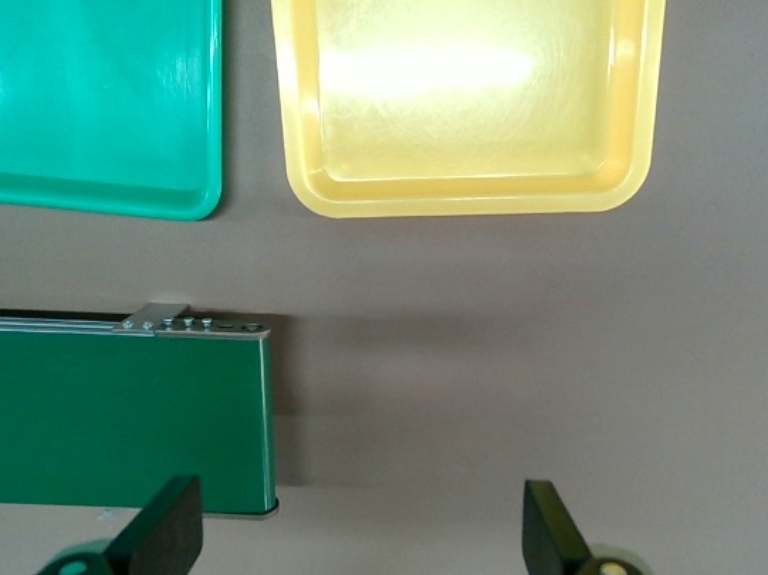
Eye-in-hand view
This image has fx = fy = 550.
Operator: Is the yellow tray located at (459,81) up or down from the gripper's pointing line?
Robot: up
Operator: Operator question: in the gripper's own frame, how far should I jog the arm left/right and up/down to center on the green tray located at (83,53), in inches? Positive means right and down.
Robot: -9.0, -8.3
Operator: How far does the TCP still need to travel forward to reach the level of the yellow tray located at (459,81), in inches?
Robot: 10.5
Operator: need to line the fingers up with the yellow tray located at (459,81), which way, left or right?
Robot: right
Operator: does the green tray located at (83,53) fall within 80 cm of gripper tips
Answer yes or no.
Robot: yes
